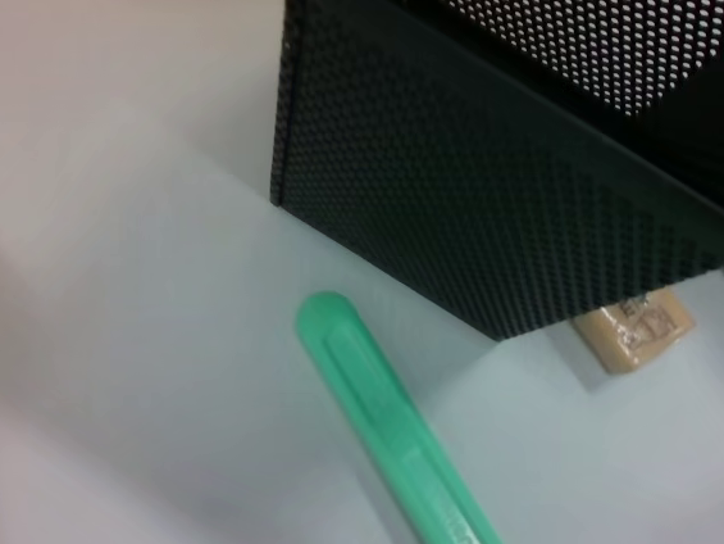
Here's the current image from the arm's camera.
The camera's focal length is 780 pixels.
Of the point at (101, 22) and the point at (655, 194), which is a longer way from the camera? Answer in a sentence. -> The point at (101, 22) is the farther one.
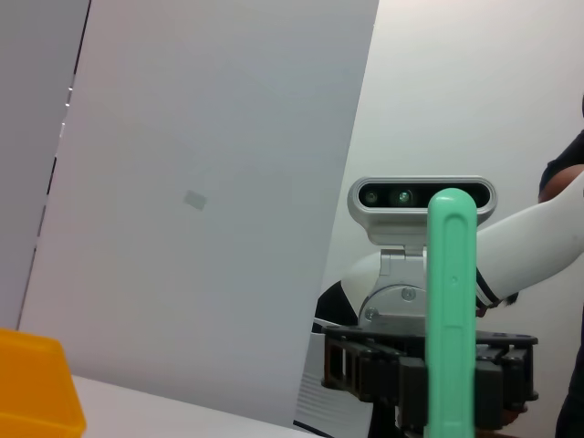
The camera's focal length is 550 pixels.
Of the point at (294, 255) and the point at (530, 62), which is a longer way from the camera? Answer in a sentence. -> The point at (530, 62) is the farther one.
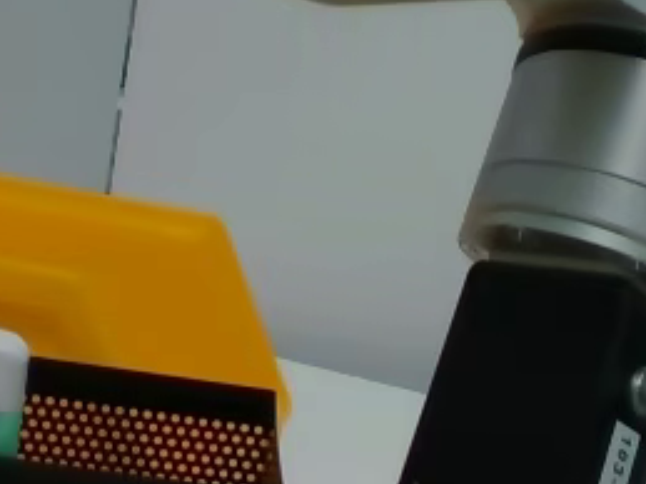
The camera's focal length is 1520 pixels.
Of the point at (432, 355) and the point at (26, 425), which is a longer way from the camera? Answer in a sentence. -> The point at (432, 355) is the farther one.
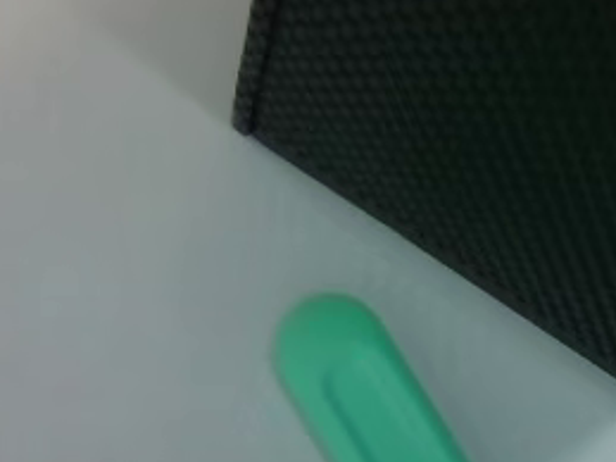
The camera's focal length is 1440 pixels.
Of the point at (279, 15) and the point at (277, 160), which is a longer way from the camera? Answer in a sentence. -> The point at (277, 160) is the farther one.
